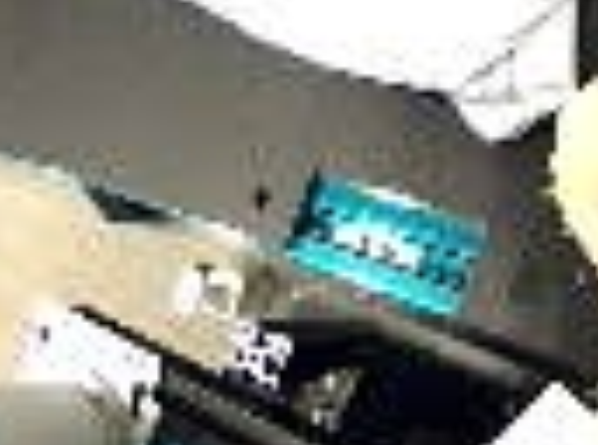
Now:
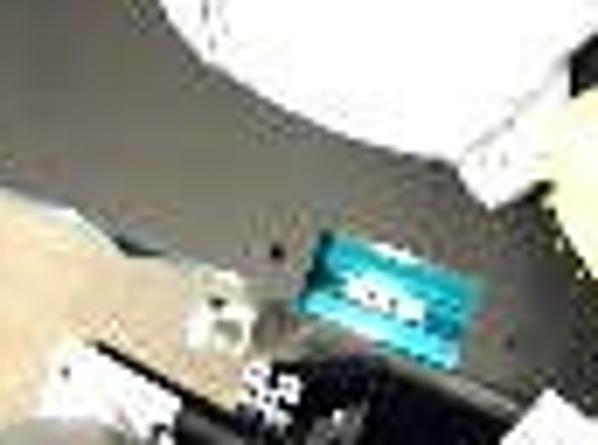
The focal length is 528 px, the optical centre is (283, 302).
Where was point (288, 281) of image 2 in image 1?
[275, 230]
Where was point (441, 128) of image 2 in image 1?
[438, 61]
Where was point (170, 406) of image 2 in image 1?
[153, 369]
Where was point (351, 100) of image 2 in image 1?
[342, 35]
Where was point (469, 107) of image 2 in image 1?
[467, 43]
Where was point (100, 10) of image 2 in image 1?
out of view
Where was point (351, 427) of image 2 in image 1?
[343, 391]
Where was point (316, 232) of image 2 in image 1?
[305, 177]
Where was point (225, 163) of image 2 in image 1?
[207, 106]
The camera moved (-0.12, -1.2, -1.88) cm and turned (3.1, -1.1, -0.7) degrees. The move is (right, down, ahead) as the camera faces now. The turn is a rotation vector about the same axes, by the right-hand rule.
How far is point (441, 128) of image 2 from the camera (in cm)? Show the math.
In image 1: (438, 61)
Lens distortion: too large to triangulate
Depth by eye ~ 25.5 cm
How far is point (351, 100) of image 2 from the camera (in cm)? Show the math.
In image 1: (342, 35)
Lens distortion: too large to triangulate
Depth by eye ~ 28.6 cm
